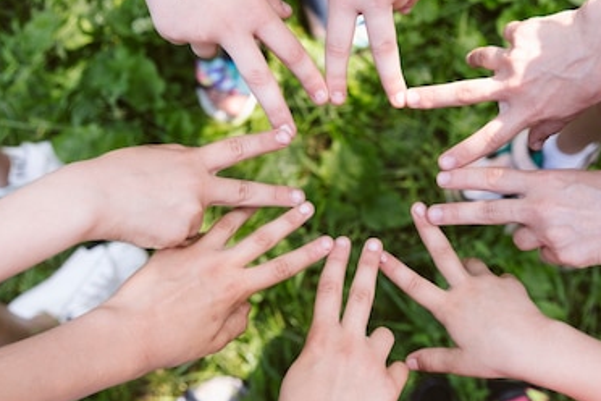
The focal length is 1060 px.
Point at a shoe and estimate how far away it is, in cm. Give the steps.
Location: (81, 282)
Endpoints: (15, 314), (142, 249)
Apparent span = sqrt((142 - 15)**2 + (314 - 249)**2) = 143 px
Real span ~ 18.0 cm
Distance from the camera = focal length * real span / apparent span = 1060 * 18.0 / 143 = 133.4 cm
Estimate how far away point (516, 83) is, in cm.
99.7
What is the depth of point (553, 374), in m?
0.949
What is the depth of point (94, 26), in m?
1.439
